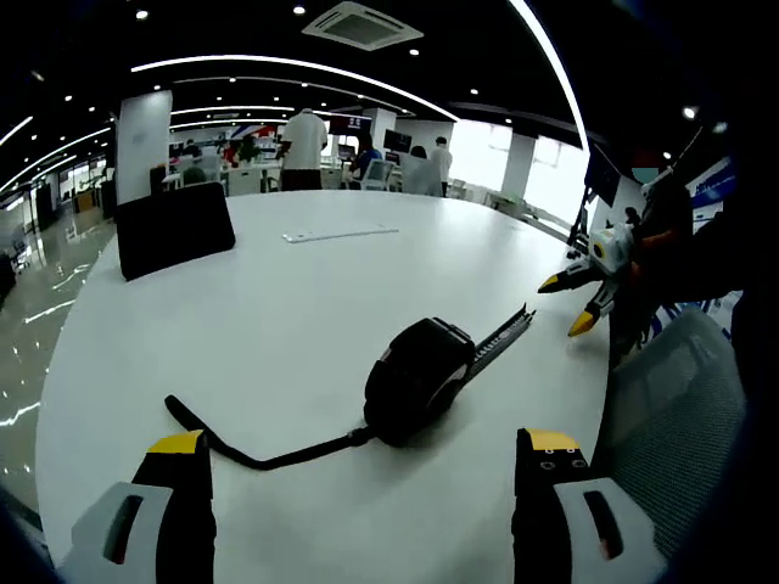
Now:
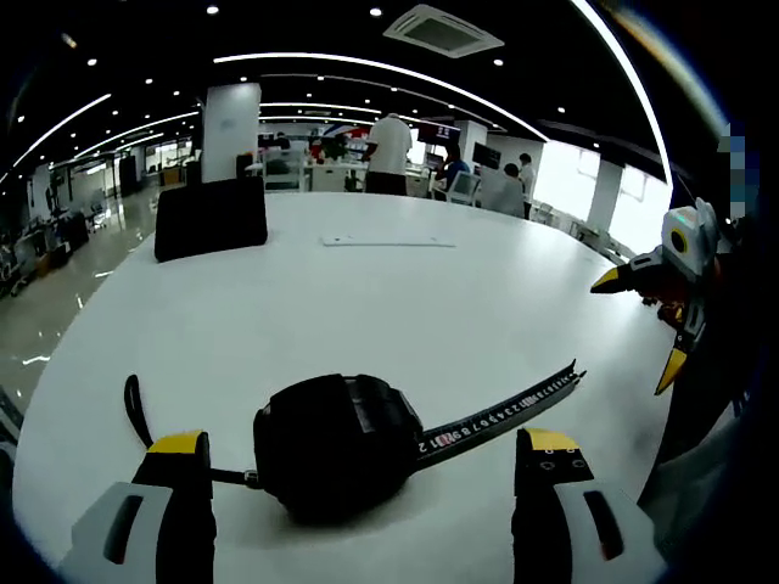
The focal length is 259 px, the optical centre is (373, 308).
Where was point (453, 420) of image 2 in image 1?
hidden
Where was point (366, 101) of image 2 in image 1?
[275, 99]
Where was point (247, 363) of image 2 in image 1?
[286, 350]
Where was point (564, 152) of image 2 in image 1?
[474, 130]
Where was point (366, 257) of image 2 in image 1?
[333, 248]
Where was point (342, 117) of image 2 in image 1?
[249, 117]
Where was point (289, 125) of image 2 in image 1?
[197, 132]
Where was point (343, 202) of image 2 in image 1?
[281, 202]
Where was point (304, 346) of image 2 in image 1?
[327, 326]
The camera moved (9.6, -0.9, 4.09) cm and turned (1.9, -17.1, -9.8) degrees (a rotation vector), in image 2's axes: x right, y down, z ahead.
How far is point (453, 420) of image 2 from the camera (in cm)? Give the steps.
In image 1: hidden, so can't triangulate
Depth ≈ 18.7 cm
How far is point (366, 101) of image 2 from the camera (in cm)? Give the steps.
In image 1: (275, 99)
Lens distortion: too large to triangulate
Depth ≈ 489.2 cm
